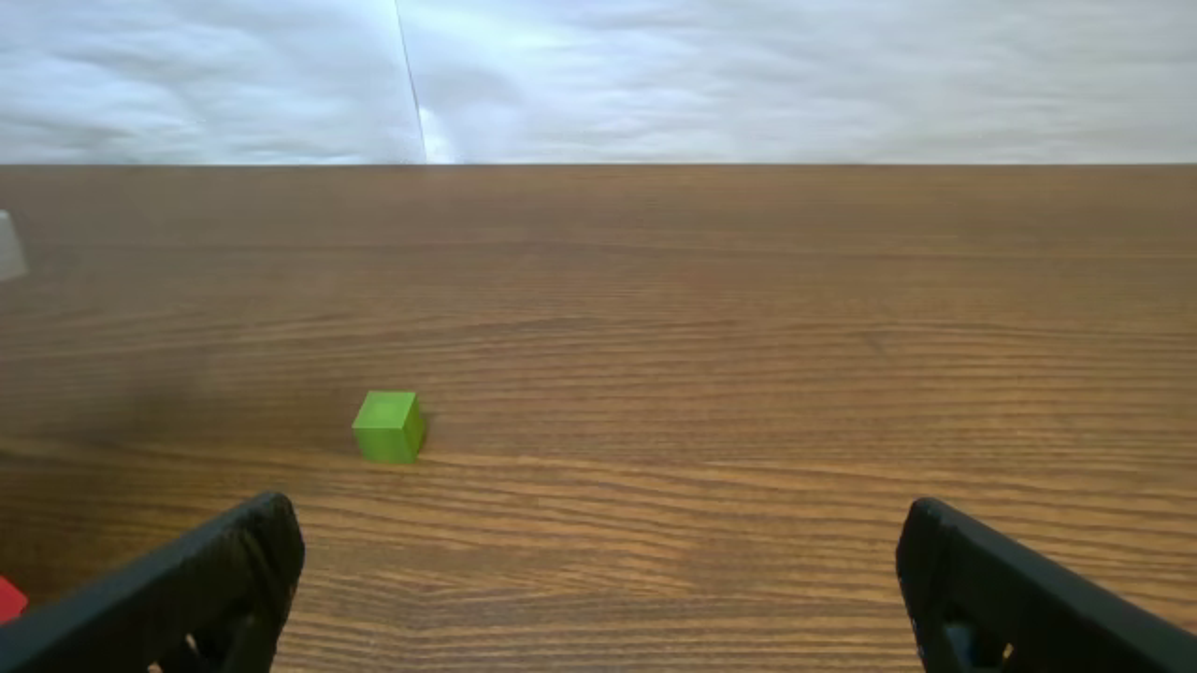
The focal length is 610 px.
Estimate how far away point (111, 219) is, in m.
0.565
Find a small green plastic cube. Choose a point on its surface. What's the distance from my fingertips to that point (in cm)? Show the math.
Where the fingertips would meet: at (597, 531), depth ≈ 9.9 cm
Small green plastic cube: at (388, 427), depth ≈ 31.4 cm
Ahead = object depth - fingertip depth = 31.4 - 9.9 = 21.5 cm
Right of the fingertips ≈ -10.7 cm
Down from the fingertips ≈ 1.3 cm
Straight-line distance = √(ahead² + right² + down²) = √(21.5² + (-10.7)² + 1.3²) = 24.1 cm
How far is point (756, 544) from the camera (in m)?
0.279
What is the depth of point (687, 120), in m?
0.600
